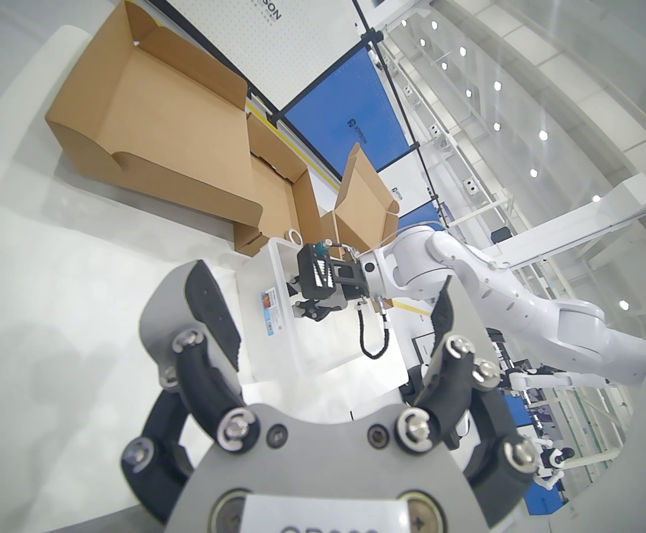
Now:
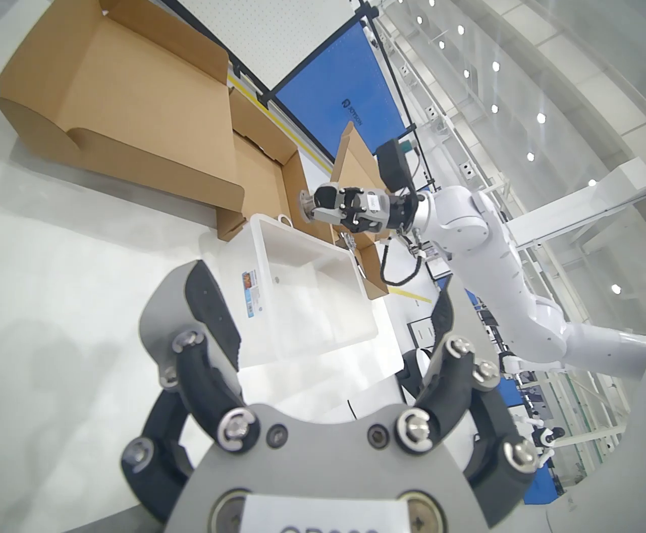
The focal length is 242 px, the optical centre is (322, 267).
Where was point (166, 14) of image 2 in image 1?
[192, 46]
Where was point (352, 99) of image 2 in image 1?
[357, 119]
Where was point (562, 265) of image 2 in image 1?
[569, 281]
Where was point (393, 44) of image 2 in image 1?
[397, 65]
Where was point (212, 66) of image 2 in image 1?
[232, 94]
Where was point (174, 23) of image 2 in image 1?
[199, 55]
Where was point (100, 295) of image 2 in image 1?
[131, 302]
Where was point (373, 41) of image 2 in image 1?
[378, 64]
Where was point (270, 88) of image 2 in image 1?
[280, 108]
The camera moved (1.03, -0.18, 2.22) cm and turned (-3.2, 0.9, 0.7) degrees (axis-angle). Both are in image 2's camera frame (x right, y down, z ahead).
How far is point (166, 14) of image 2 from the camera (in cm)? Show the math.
In image 1: (192, 46)
Lens distortion: too large to triangulate
Depth by eye ≈ 34.5 cm
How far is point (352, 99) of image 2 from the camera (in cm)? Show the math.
In image 1: (357, 119)
Lens distortion: small
With the camera's turn undone = (357, 119) rotated by (3.2, -0.9, -0.7) degrees = (352, 100)
Parallax in y = 100 - 99 = 1 px, too small to triangulate
Depth by eye ≈ 238.8 cm
